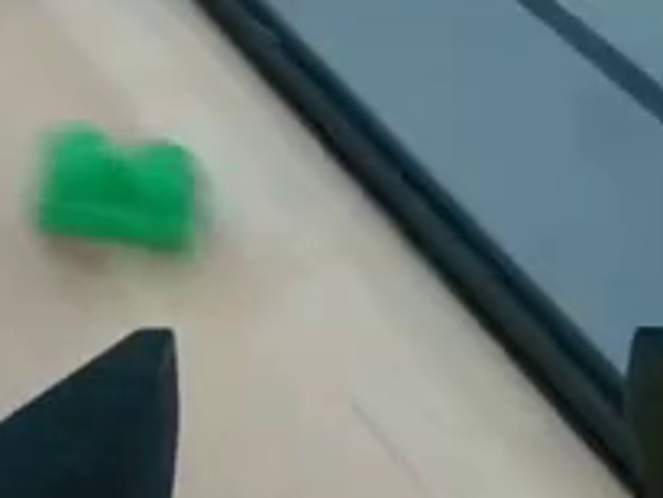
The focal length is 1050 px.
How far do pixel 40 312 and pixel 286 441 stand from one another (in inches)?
4.12

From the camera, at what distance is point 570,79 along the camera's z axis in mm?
1838

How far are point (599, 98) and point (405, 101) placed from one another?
0.350 m

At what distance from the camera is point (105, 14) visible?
1.640ft

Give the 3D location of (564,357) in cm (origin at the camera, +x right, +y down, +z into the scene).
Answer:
(8.4, 3.9, 38.4)

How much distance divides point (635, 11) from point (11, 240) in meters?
1.791

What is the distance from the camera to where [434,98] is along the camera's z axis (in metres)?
1.759

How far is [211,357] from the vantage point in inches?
15.23

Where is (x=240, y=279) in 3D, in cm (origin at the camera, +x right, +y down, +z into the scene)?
(-3.6, 1.2, 41.1)

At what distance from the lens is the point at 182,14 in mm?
506

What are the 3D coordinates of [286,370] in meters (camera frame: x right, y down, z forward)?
(-0.017, 0.044, 0.388)

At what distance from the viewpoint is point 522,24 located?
1.924m

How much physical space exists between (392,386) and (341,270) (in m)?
0.056

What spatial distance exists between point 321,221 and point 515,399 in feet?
0.353

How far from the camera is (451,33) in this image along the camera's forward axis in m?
1.875

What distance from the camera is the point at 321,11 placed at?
73.58 inches

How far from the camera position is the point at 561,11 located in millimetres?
1960
